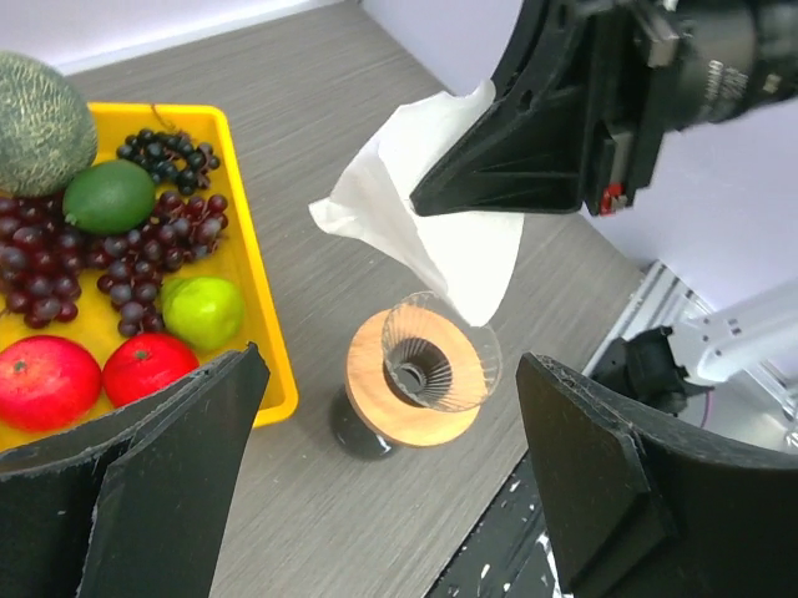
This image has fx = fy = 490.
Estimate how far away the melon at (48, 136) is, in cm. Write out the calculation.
Actual size ~ 10.7 cm
Endpoints: (48, 66), (48, 193)
Size in pixels = 193 - 66 = 127 px
Distance from the camera = focal length * actual size / size in pixels = 490 * 10.7 / 127 = 41.3 cm
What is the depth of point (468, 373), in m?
0.416
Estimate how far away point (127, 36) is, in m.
0.638
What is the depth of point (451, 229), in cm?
24.5
